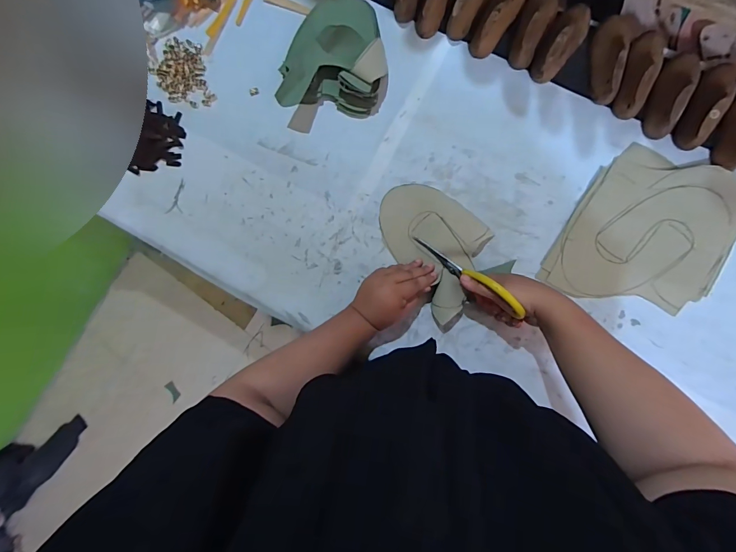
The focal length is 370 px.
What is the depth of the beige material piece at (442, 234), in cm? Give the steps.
Edges: (385, 194), (462, 310)
True span ≈ 23.0 cm
Span in pixels = √((462 − 385)² + (310 − 194)²) = 139 px
Depth = focal length × true span / span in pixels = 370 × 23.0 / 139 = 61.2 cm
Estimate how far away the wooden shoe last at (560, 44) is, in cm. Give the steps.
Edges: (585, 5), (534, 81)
True span ≈ 14.5 cm
Span in pixels = √((585 − 534)² + (81 − 5)²) = 92 px
Depth = focal length × true span / span in pixels = 370 × 14.5 / 92 = 58.3 cm
